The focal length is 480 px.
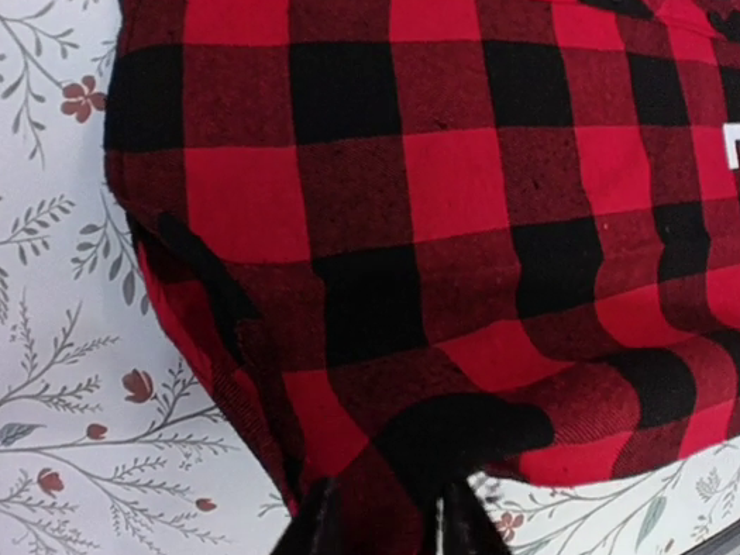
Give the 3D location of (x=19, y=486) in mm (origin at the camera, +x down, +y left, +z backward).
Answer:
(82, 135, -140)

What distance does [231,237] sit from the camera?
0.500 feet

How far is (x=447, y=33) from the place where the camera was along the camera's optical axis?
169mm

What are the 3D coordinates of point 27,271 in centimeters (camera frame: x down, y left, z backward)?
(-0.1, 12.2, -14.2)

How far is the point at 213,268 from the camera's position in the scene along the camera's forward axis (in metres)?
0.148

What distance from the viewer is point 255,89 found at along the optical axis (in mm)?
154

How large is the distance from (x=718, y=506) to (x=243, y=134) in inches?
12.56

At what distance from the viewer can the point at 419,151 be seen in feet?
0.548

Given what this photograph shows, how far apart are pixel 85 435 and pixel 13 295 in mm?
57

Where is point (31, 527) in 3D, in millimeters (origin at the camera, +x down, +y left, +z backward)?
(100, 134, -141)

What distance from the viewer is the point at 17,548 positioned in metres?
0.139

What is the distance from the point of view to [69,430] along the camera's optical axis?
5.74 inches

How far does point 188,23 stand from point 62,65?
5.2cm

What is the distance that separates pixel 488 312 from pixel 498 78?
0.302 feet

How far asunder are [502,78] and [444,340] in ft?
0.344

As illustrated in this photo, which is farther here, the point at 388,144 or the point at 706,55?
the point at 706,55

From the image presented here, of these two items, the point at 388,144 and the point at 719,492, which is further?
the point at 719,492

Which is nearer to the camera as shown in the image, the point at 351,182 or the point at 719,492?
the point at 351,182

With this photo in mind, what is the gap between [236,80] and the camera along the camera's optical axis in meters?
0.152

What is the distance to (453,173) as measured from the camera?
0.170m

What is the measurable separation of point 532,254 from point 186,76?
14.2 cm
